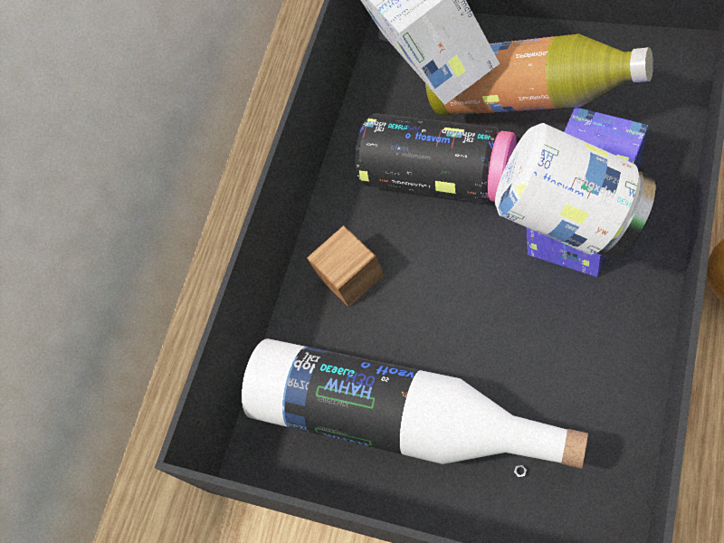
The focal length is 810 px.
What distance separates the point at (320, 470) from the camera?
[1] 111.3 cm [2] 75.8 cm
Answer:
[2] 75.8 cm
how far away is the jar located at (575, 193) from the camera in this shot
[1] 180.4 cm [2] 63.7 cm [3] 127.5 cm [4] 90.2 cm
Answer:
[2] 63.7 cm
Let me know the depth of the bottle located at (547, 76).
[1] 38.4 cm [2] 147.2 cm [3] 75.1 cm [4] 19.6 cm
Answer:
[3] 75.1 cm
